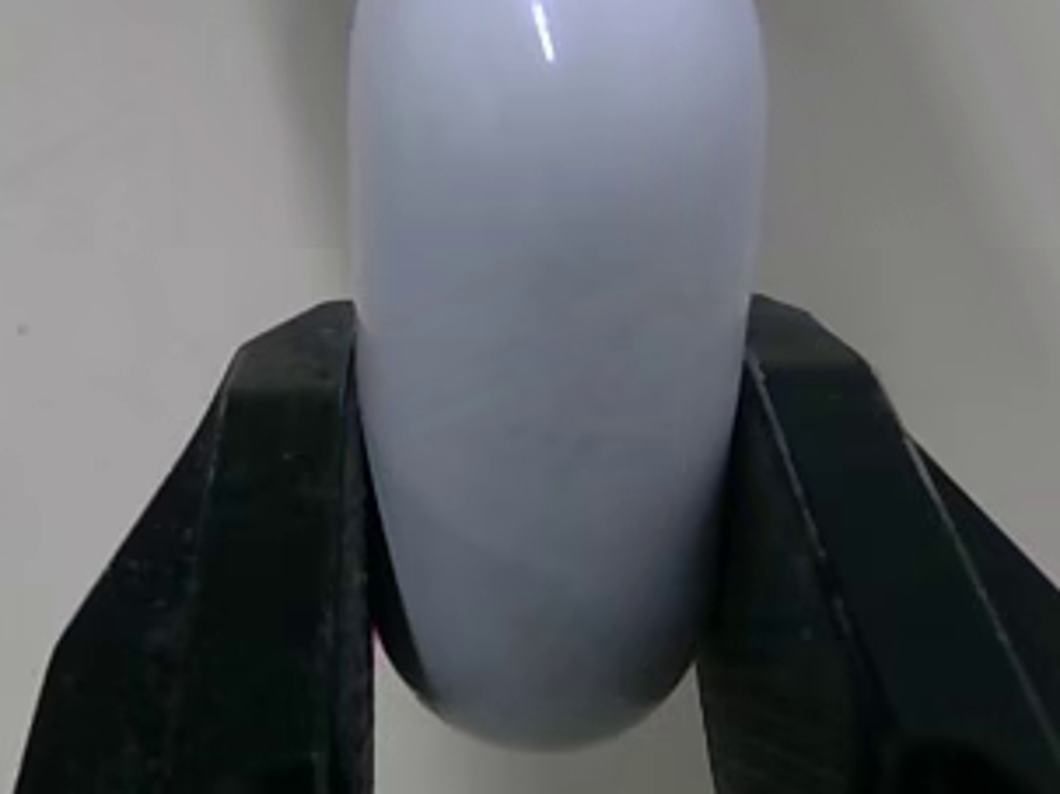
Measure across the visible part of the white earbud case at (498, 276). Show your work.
True size ≈ 2.1 cm
Edge pixels: (351, 276), (753, 276)
Size in pixels = 753 - 351 = 402 px
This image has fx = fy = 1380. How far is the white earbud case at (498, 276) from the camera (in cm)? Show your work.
Depth = focal length · true size / size in pixels = 1380 · 2.1 / 402 = 7.2 cm
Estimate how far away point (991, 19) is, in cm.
21.8
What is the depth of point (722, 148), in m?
0.068
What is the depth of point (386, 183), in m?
0.070
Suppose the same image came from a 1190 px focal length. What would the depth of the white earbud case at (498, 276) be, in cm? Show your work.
Depth = focal length · true size / size in pixels = 1190 · 2.1 / 402 = 6.2 cm
